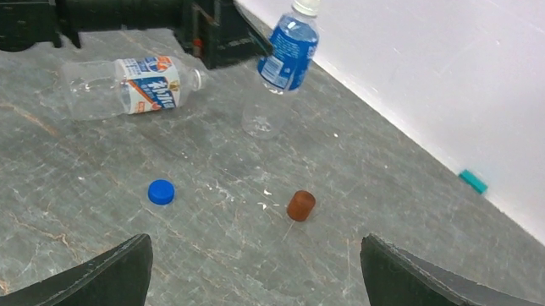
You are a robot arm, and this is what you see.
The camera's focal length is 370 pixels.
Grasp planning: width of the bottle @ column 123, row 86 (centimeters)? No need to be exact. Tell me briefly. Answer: The real-world width of the bottle @ column 123, row 86 is close to 7 cm.
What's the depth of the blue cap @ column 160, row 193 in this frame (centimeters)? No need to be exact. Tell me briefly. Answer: The z-distance from the camera to the blue cap @ column 160, row 193 is 42 cm.
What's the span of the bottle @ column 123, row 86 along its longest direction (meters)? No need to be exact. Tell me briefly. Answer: The real-world length of the bottle @ column 123, row 86 comes to approximately 0.19 m.
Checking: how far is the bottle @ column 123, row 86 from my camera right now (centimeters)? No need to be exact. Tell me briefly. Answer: In camera coordinates, the bottle @ column 123, row 86 has a depth of 47 cm.
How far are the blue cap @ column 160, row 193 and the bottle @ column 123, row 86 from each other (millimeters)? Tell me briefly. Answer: From the blue cap @ column 160, row 193 to the bottle @ column 123, row 86 it is 156 mm.
